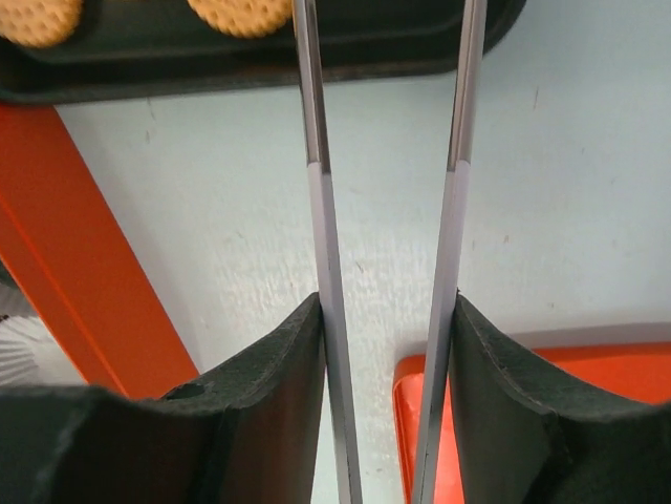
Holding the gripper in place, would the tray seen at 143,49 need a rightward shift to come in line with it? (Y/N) Y
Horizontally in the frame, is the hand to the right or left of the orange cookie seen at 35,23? right
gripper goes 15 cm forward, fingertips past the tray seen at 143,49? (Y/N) Y
